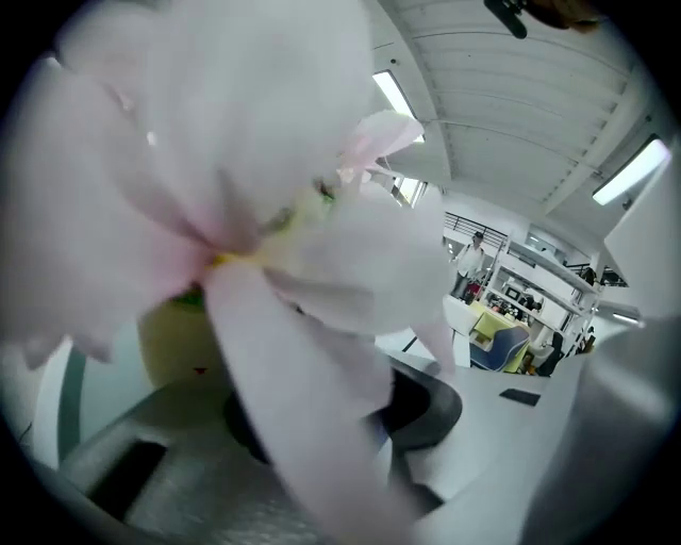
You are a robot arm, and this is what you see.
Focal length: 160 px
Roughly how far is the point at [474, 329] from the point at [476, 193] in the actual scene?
2582 millimetres.
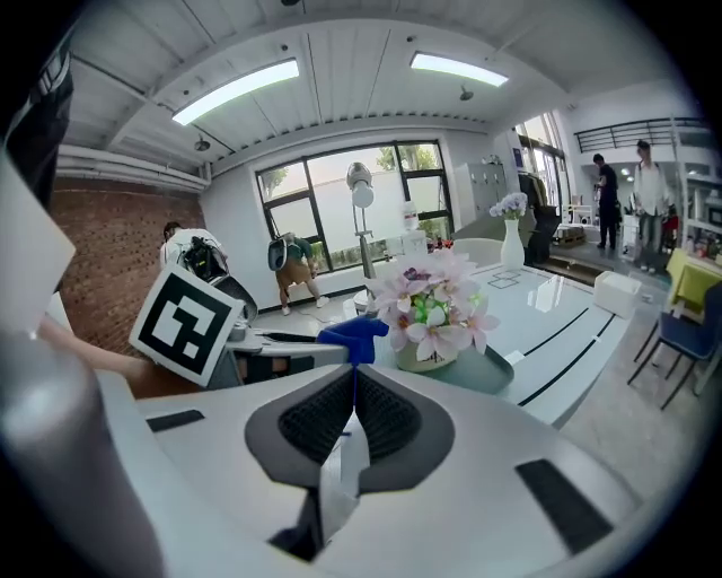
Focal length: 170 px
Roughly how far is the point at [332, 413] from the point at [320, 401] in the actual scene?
18 millimetres.
